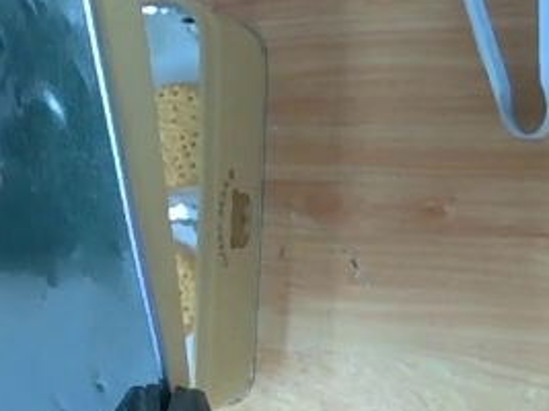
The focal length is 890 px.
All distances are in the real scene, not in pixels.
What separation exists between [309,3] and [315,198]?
0.086m

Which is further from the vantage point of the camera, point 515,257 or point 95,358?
point 515,257

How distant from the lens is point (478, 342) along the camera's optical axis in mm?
373

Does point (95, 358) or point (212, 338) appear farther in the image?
point (212, 338)

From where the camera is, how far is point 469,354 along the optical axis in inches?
14.71

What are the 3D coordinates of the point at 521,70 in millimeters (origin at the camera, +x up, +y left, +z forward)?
(53, -97, 367)

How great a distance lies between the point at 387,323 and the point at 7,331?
210mm

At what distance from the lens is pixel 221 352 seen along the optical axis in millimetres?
376

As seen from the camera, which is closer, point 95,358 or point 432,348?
point 95,358

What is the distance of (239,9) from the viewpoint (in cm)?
41.5

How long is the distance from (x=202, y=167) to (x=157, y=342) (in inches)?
7.57

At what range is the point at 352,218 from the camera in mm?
394

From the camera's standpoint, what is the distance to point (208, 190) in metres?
0.355

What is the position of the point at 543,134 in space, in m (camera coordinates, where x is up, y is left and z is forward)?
(0.027, -0.105, 0.362)

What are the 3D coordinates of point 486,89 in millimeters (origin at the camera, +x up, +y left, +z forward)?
(46, -85, 372)

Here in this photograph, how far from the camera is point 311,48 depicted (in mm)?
401

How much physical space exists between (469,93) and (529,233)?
62 mm

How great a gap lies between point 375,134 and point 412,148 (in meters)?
0.017

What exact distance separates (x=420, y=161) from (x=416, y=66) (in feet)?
0.129

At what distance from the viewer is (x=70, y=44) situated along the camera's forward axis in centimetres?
16.8

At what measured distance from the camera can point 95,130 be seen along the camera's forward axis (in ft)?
0.550
